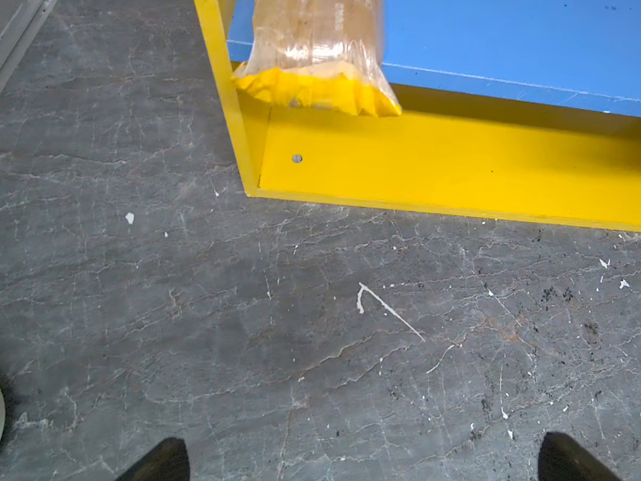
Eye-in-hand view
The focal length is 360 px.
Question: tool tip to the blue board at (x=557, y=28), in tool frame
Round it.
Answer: right: 14 centimeters, up: 11 centimeters, forward: 23 centimeters

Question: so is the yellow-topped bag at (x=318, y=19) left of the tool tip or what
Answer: yes

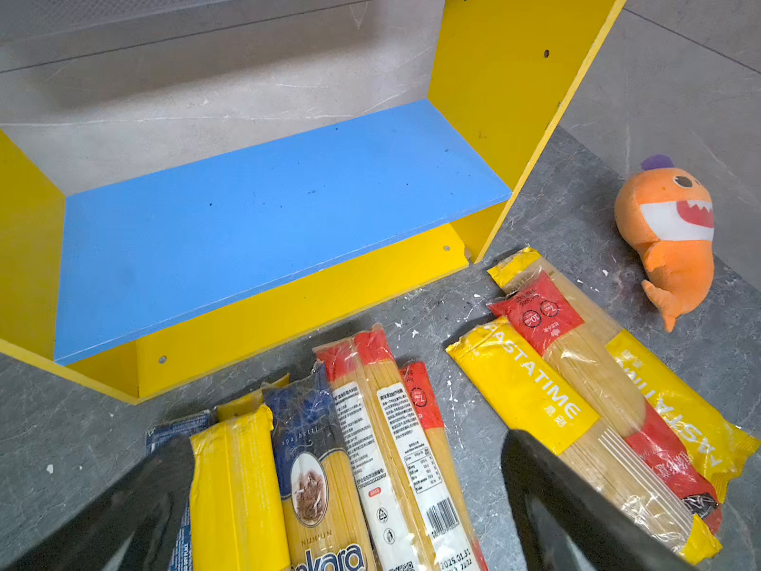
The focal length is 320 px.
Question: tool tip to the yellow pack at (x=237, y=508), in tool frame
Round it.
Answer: left: 10 centimeters, down: 22 centimeters, forward: 11 centimeters

